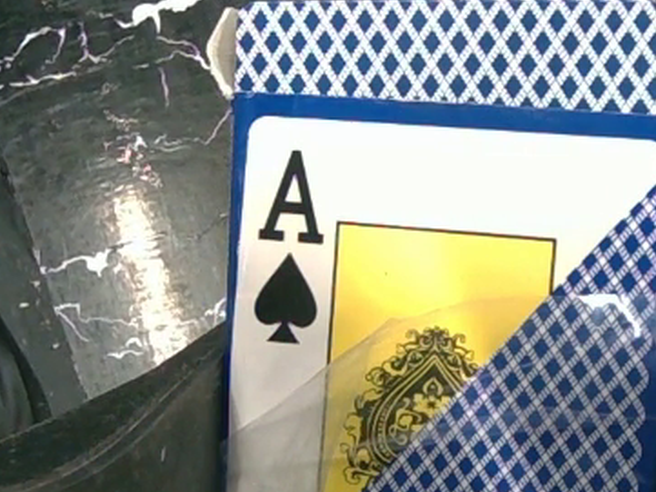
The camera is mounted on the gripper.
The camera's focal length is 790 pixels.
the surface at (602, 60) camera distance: 103 mm
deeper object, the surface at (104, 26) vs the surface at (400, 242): the surface at (104, 26)
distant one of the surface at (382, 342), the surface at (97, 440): the surface at (382, 342)
